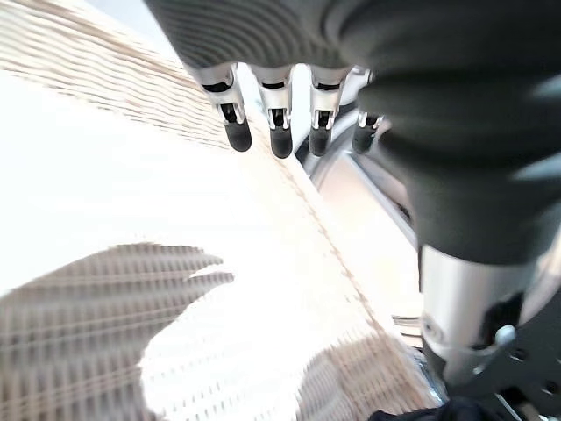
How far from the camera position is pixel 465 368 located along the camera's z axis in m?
0.10

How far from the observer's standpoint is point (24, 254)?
5.85 inches

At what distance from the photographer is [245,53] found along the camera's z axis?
0.08 metres

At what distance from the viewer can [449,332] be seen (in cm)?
9.0

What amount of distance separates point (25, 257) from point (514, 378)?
252 millimetres

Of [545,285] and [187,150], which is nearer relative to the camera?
[545,285]

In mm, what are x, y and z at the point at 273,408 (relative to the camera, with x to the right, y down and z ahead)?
(-9, 129, 195)

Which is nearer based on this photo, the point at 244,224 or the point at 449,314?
the point at 449,314

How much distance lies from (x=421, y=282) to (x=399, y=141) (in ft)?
0.16

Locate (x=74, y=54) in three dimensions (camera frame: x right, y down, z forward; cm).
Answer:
(-17.0, -13.7, 21.9)

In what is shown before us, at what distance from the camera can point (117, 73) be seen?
243 millimetres

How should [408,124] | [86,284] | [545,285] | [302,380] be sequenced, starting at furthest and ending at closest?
[302,380] > [86,284] > [545,285] > [408,124]

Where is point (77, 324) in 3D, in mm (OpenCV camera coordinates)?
(-112, 52, 147)

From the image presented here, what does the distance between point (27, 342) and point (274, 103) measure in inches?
6.53

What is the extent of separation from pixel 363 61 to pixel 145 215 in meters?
0.20

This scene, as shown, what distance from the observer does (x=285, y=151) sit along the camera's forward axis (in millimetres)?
164

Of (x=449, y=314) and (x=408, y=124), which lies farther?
(x=449, y=314)

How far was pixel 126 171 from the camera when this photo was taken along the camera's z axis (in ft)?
0.75

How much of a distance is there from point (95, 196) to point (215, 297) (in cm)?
11.4

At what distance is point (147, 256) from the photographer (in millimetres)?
198

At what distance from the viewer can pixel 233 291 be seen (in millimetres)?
234

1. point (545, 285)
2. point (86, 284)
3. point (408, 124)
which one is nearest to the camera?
point (408, 124)

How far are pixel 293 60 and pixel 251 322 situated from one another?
0.20m
